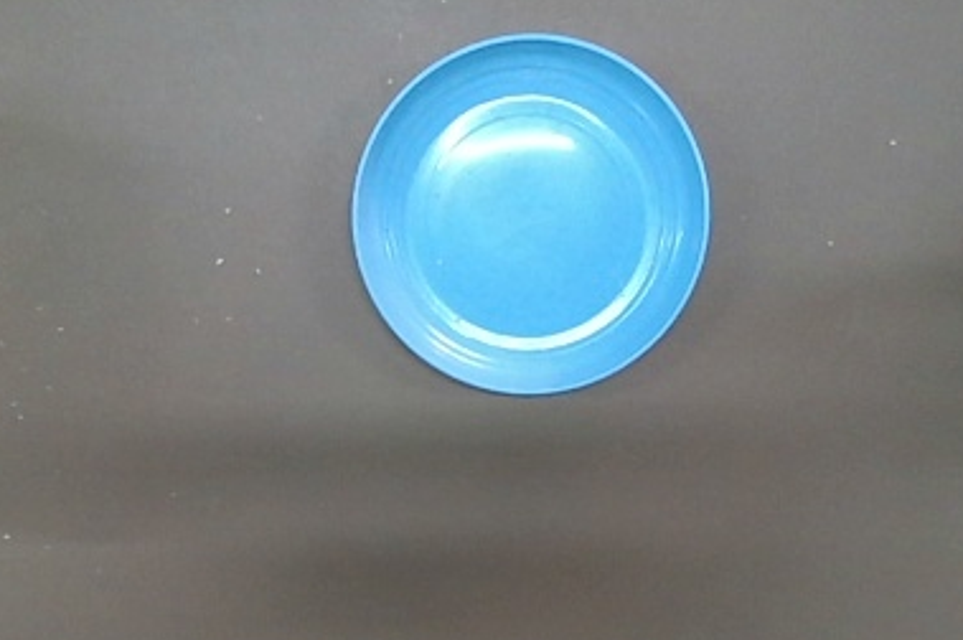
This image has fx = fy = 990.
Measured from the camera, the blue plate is 22 inches away.
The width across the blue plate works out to 8 inches.
